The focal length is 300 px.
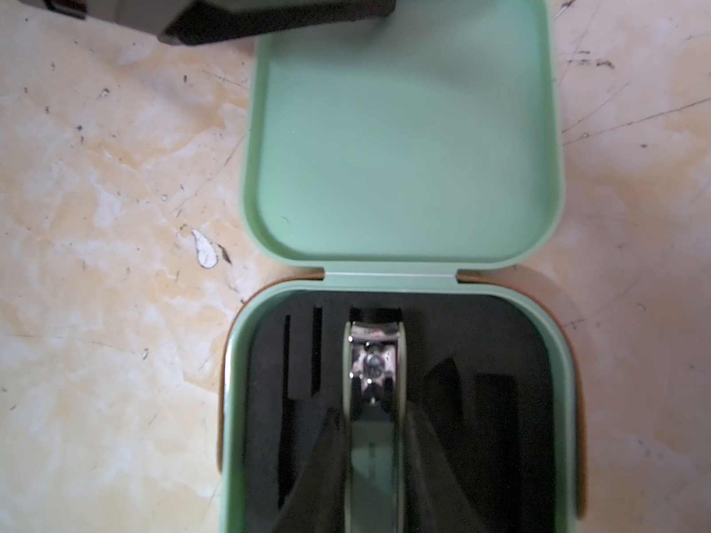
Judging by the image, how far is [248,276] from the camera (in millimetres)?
123

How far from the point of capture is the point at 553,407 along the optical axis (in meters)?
0.098

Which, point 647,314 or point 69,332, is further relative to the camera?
point 69,332

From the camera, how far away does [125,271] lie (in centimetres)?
13.3

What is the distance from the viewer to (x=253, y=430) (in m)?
0.108

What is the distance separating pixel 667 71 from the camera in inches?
4.00

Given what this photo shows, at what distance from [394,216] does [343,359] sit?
0.167ft

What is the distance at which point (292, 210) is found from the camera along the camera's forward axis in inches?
4.59

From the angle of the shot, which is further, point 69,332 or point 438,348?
point 69,332

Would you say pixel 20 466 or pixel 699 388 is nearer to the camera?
pixel 699 388

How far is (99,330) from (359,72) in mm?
148

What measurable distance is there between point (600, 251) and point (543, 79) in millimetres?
63

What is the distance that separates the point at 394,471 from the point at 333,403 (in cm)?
2.7

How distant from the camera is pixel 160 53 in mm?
137

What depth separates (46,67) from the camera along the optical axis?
0.147m

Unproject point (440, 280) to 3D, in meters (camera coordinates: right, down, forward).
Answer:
(0.028, 0.004, 0.097)

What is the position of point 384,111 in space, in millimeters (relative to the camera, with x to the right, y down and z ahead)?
(11, -55, 112)

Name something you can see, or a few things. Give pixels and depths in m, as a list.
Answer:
- matt black foam-like insert (487, 332): 0.097 m
- clipper (374, 365): 0.091 m
- tabletop (81, 185): 0.139 m
- mint case (398, 152): 0.111 m
